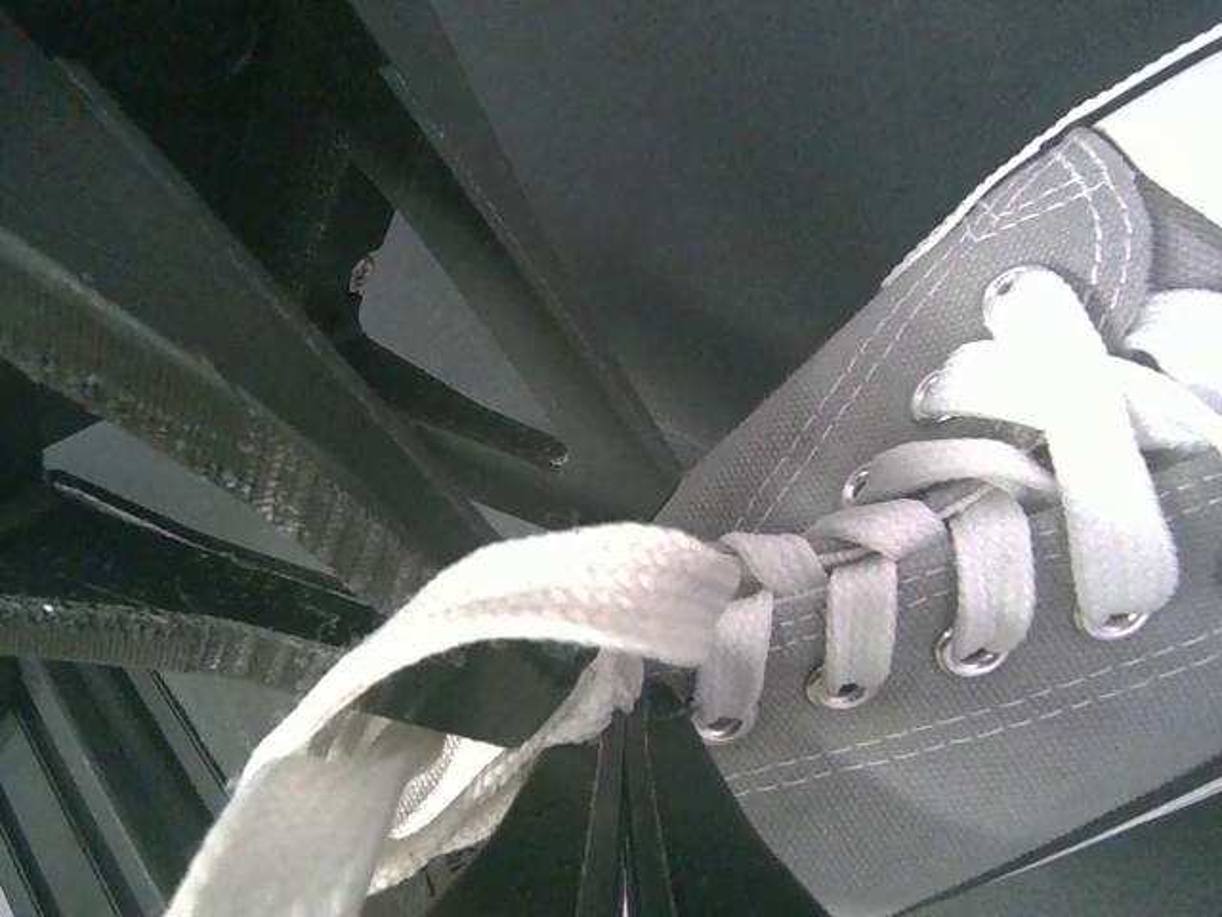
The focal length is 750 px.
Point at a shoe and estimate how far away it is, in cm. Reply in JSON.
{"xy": [930, 583], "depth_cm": 8.5}
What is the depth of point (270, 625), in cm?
7.4
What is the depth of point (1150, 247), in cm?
8.9
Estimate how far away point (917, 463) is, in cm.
9.0
